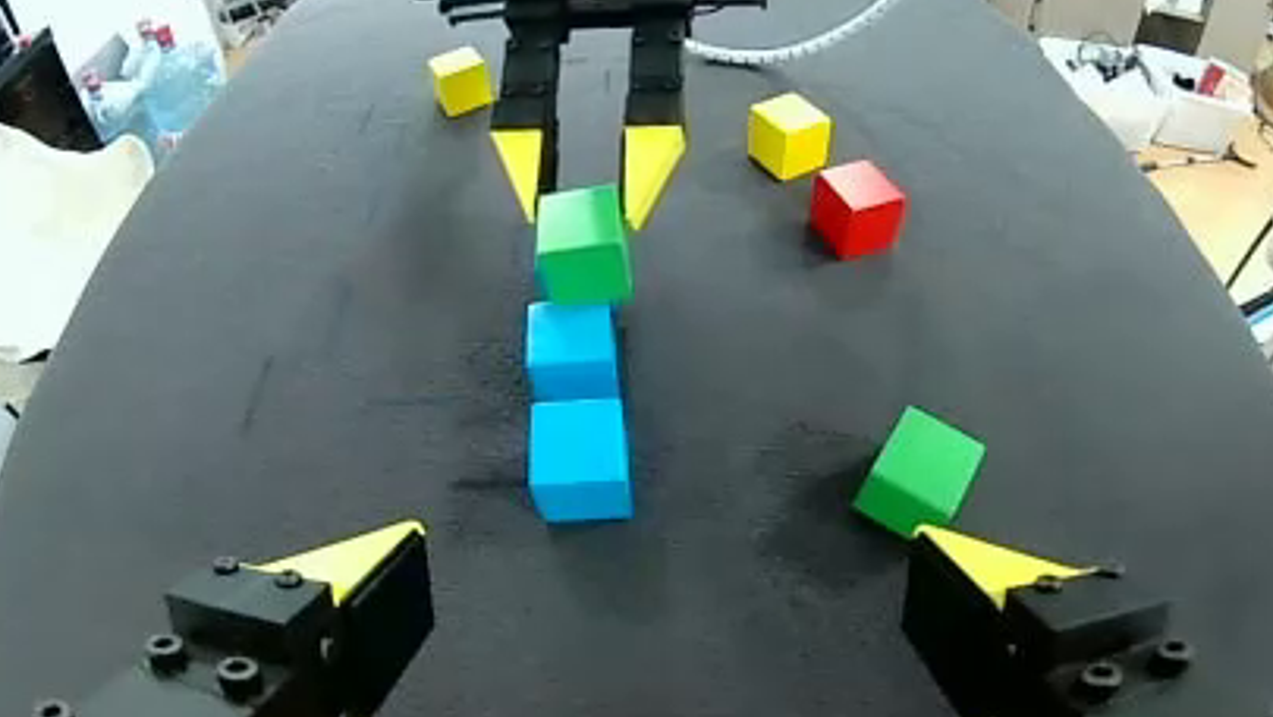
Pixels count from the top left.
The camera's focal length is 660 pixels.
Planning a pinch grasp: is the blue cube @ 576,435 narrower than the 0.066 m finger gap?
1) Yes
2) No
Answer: 1
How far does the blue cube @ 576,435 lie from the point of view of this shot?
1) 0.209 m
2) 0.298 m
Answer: 1
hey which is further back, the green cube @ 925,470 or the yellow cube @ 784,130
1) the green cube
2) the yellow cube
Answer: 2
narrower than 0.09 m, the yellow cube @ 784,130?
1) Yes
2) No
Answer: 1
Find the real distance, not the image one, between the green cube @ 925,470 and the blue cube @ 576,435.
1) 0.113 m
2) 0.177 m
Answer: 1
